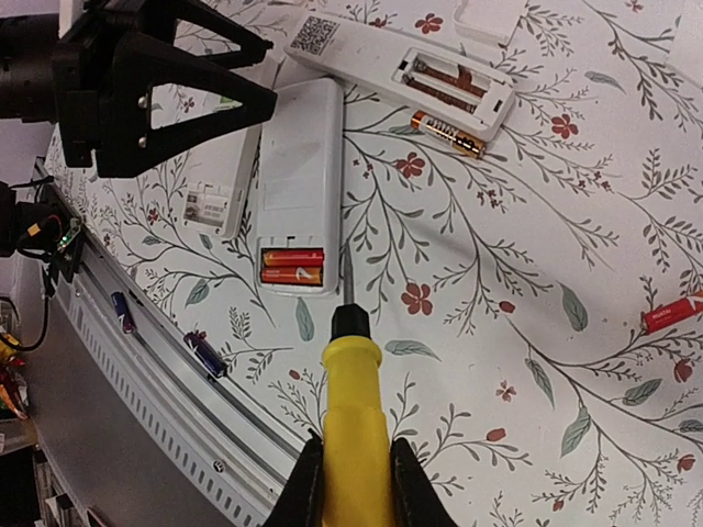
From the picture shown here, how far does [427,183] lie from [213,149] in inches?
6.00

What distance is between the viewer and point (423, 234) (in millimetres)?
199

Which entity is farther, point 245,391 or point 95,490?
point 95,490

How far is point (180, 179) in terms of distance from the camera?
11.27 inches

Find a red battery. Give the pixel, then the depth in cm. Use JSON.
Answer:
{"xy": [671, 316], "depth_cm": 13.5}

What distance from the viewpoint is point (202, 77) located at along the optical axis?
0.444ft

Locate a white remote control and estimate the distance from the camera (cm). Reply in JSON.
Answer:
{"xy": [298, 165], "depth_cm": 21.3}

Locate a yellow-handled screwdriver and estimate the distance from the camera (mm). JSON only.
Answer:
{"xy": [352, 406], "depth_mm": 89}

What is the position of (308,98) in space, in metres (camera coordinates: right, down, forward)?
(-0.027, -0.099, 0.212)

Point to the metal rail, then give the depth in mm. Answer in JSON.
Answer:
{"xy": [143, 363], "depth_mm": 302}

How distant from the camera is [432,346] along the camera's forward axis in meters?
0.195

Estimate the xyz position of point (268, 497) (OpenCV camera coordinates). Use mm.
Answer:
(-64, 177, 238)

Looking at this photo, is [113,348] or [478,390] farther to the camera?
[113,348]

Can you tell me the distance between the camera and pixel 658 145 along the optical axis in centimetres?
14.3

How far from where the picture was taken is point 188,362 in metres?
0.276

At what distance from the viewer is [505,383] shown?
6.97 inches

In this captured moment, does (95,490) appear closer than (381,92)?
No

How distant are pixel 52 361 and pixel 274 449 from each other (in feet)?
1.407

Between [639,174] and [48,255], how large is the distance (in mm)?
612

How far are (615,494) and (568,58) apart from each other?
9.59 inches

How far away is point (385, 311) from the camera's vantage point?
8.16 inches
